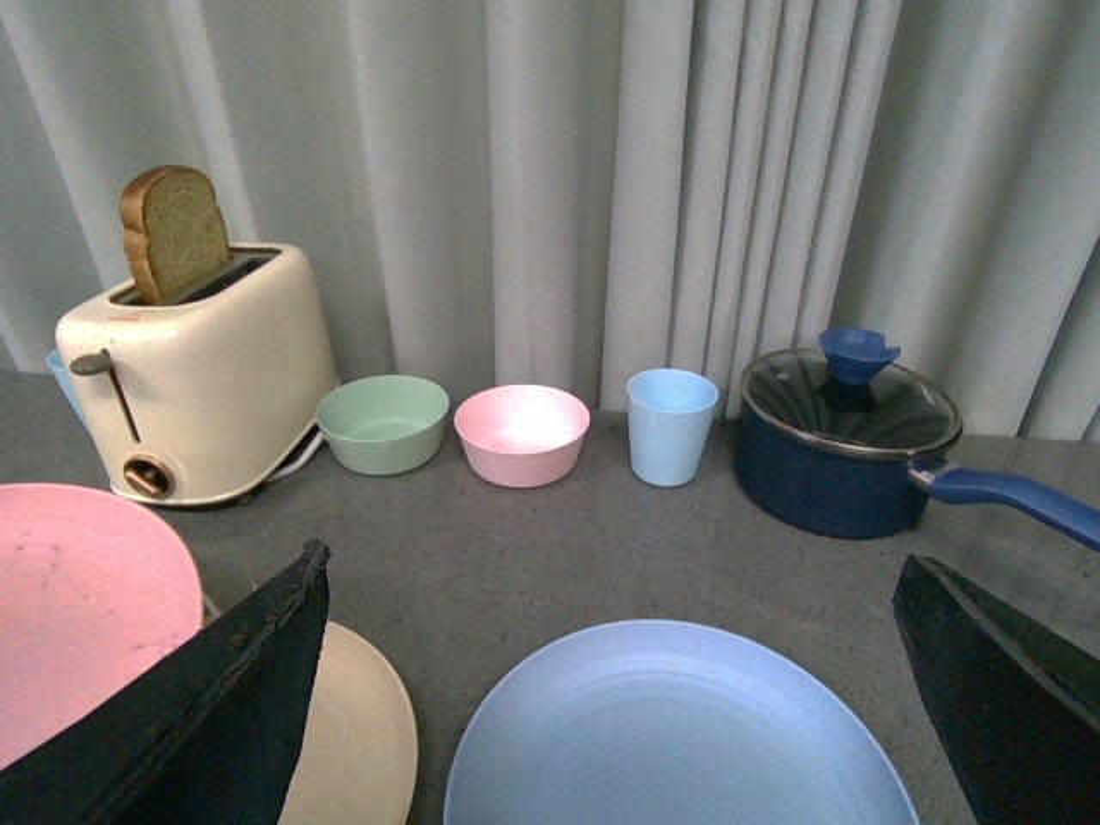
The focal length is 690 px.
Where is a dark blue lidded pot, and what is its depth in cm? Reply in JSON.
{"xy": [848, 440], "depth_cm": 49.3}
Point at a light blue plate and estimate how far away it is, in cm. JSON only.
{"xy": [678, 731], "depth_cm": 38.3}
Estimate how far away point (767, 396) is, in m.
0.550
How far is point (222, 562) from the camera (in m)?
0.503
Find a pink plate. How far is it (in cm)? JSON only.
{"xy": [79, 602], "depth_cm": 33.2}
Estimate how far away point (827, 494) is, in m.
0.514
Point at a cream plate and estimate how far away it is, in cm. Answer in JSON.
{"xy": [354, 738], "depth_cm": 36.6}
